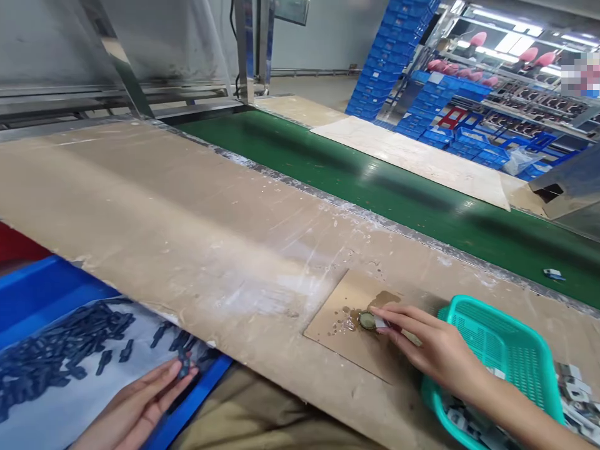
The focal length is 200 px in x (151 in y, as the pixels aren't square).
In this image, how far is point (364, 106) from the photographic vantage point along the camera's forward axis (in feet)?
8.491

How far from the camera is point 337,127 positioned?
846 millimetres

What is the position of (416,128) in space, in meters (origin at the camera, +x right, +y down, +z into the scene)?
(1.592, -1.745, 2.598)

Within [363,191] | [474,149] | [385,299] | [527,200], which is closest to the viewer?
[385,299]

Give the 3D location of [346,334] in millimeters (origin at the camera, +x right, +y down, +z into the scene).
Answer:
(69, 213, 287)

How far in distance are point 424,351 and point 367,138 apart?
0.925 metres

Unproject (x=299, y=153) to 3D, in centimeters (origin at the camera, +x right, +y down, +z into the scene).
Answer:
(-0.1, -31.6, 67.0)

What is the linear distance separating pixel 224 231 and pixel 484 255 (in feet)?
1.972

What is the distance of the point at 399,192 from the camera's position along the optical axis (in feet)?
1.905

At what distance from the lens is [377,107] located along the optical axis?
2.591 meters

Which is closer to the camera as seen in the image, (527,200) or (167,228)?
(167,228)

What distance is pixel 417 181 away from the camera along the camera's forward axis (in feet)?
2.143

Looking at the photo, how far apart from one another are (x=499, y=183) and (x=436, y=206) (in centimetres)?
52.8

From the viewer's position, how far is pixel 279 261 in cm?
35.9

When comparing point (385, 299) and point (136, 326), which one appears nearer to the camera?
point (385, 299)

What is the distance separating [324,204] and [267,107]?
2.375ft

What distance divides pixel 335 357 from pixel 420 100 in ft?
10.757

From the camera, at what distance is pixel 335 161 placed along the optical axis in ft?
2.119

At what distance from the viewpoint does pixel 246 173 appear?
1.672ft

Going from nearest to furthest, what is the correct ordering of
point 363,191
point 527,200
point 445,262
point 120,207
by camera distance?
point 120,207, point 445,262, point 363,191, point 527,200

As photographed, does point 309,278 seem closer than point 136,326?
Yes

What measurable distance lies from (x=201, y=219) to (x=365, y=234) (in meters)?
0.337

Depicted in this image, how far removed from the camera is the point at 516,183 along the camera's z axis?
0.854 meters
